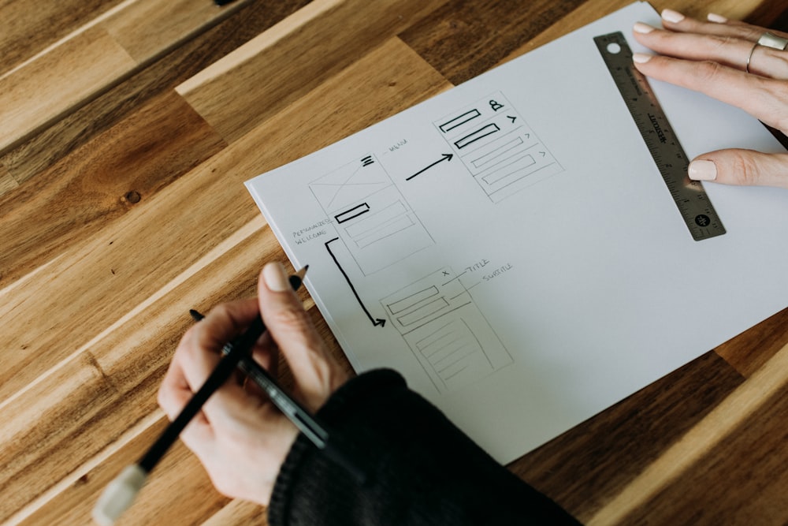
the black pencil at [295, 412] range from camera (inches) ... 17.9
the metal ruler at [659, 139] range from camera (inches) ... 23.2
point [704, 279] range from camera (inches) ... 21.3
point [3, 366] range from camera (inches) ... 20.7
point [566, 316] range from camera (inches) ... 20.8
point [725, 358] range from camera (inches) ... 20.7
